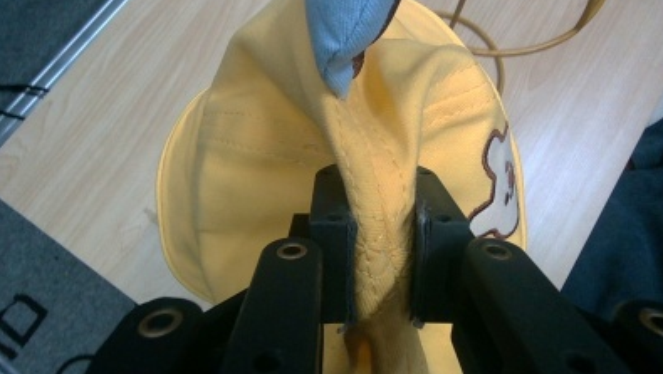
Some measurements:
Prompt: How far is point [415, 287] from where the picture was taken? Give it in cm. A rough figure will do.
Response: 8

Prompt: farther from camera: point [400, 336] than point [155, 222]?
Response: no

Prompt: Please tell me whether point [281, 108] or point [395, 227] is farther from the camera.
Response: point [281, 108]

